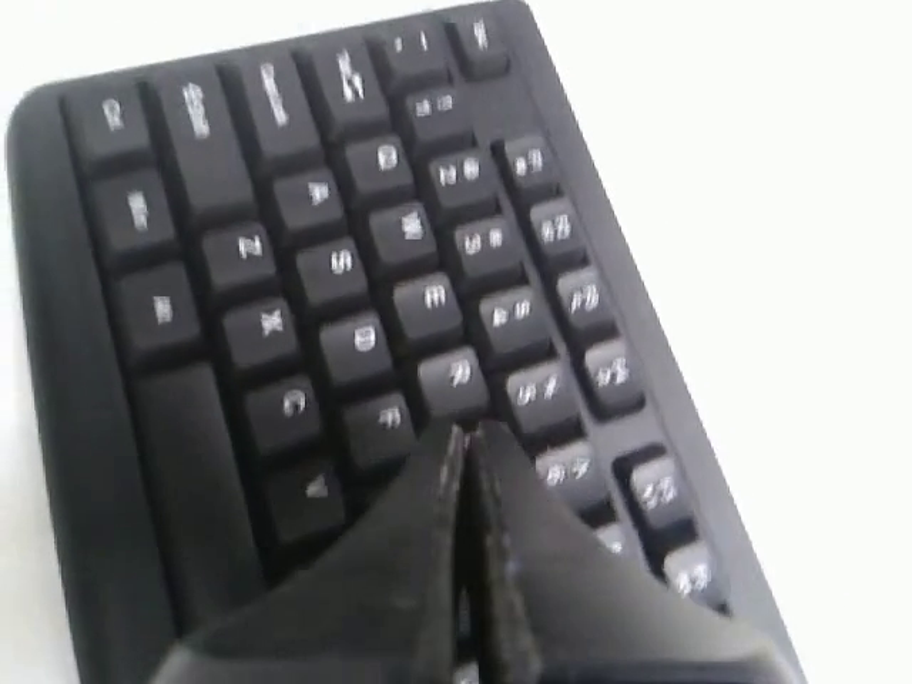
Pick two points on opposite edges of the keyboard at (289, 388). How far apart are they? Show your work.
True span ~ 14.4 cm
Endpoints: (40, 430), (659, 327)
Span in the image = sqrt((659 - 40)**2 + (430 - 327)**2) = 628 px
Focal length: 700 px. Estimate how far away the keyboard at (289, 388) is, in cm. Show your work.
Depth = focal length * true span / span in the image = 700 * 14.4 / 628 = 16.1 cm
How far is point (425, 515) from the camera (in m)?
0.084
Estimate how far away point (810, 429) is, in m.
0.202
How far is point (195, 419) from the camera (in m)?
0.152
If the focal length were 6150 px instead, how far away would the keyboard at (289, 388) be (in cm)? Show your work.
Depth = focal length * true span / span in the image = 6150 * 14.4 / 628 = 141.0 cm
